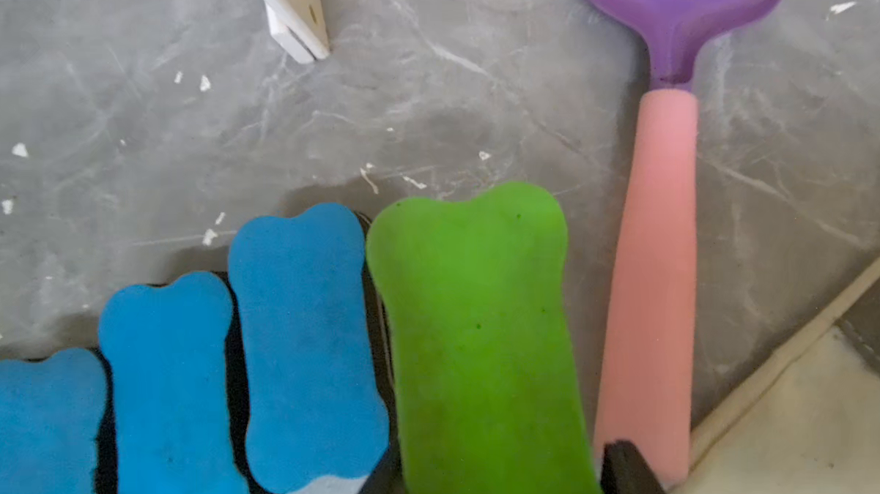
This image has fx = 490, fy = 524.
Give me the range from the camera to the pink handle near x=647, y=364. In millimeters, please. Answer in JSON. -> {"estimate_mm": 136}
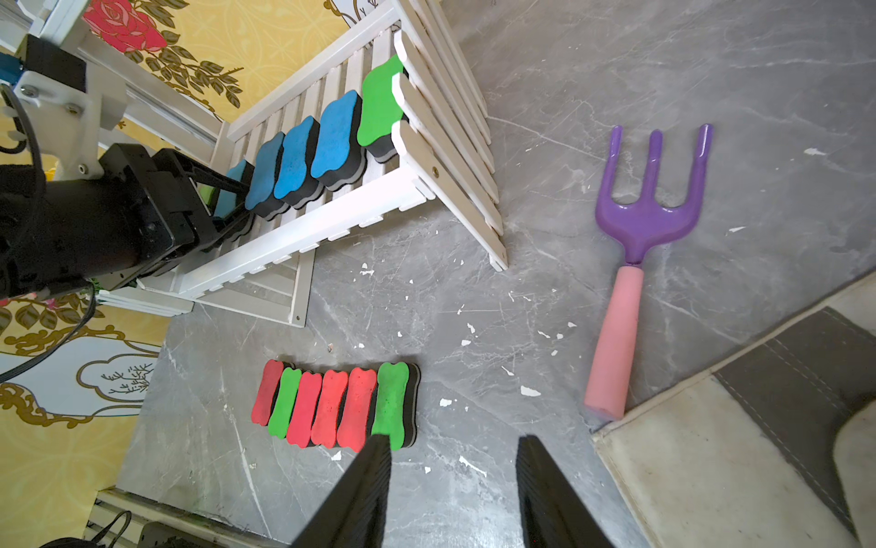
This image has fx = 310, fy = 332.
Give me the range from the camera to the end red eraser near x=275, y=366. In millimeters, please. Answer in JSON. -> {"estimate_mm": 381}
